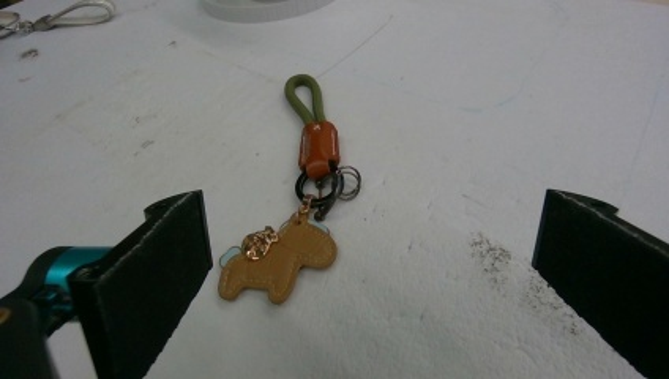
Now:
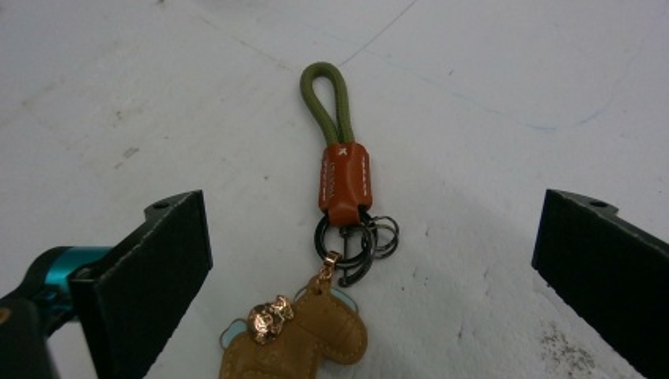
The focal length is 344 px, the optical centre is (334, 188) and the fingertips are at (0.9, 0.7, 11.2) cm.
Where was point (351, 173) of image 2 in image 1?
[323, 141]
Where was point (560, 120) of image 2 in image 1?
[484, 104]
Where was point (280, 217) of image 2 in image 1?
[268, 179]
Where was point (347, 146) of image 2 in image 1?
[320, 123]
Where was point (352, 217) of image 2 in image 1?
[324, 169]
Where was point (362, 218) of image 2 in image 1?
[331, 170]
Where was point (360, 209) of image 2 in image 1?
[330, 163]
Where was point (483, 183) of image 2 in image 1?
[427, 147]
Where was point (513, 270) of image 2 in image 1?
[450, 201]
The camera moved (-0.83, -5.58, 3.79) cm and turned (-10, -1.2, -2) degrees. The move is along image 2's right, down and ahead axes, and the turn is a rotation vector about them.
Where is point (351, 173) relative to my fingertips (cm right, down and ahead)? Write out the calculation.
In image 1: (323, 141)
Lens distortion: small
Without the rotation = (323, 141) rotated by (10, 1.2, 2) degrees = (333, 77)
Shift in y = 77 - 173 = -96 px
Pixels from centre = 77 - 188 = -111 px
Depth = (focal length * move down - pixels from centre * move ahead) / shift = (344 * (-5.58) - (-111) * 3.79) / (-96) = (-1919.52 - (-420.69)) / (-96) = -1498.83 / (-96) = 15.6 cm
Right of the camera = (x - centre x) * depth / focal length = (351 - 334) * 15.6 / 344 = 0.8 cm
Down from the camera = (y - centre y) * depth / focal length = (173 - 188) * 15.6 / 344 = -0.7 cm
Offset = (right, down, depth) - fingertips = (0.8, -0.7, 15.6) - (0.9, 0.7, 11.2) = (-0.1, -1.4, 4.4) cm
Between the fingers? no
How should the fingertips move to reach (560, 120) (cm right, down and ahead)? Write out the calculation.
In image 1: (484, 104)
Lens distortion: small
Without the rotation = (484, 104) rotated by (10, 1.2, 2) degrees = (506, 42)
Shift in y = 42 - 120 = -78 px
Pixels from centre = 42 - 188 = -146 px
Depth = (focal length * move down - pixels from centre * move ahead) / shift = (344 * (-5.58) - (-146) * 3.79) / (-78) = (-1919.52 - (-553.34)) / (-78) = -1366.18 / (-78) = 17.5 cm
Right of the camera = (x - centre x) * depth / focal length = (560 - 334) * 17.5 / 344 = 11.5 cm
Down from the camera = (y - centre y) * depth / focal length = (120 - 188) * 17.5 / 344 = -3.5 cm
Offset = (right, down, depth) - fingertips = (11.5, -3.5, 17.5) - (0.9, 0.7, 11.2) = (10.6, -4.2, 6.3) cm
Between the fingers? no
